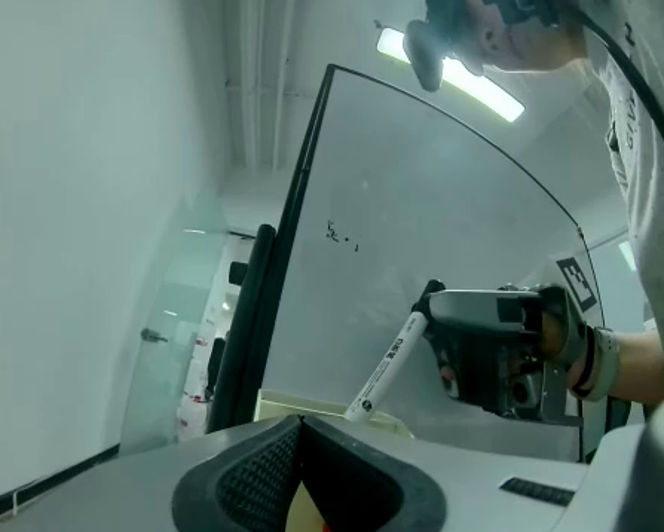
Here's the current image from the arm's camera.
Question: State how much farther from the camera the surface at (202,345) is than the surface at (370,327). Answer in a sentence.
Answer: The depth gap between the surface at (370,327) and the farther surface at (202,345) is 178 cm.

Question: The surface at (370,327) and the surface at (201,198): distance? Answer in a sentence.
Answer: In the real scene, the surface at (370,327) and the surface at (201,198) are separated by 249 cm, point to point.

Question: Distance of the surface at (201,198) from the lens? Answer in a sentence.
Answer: The range from the camera to the surface at (201,198) is 214 cm.

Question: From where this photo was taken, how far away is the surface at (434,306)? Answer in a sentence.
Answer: The surface at (434,306) has a depth from the camera of 17 cm.

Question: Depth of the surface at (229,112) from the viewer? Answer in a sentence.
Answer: From the viewpoint of this photo, the surface at (229,112) is 241 cm away.

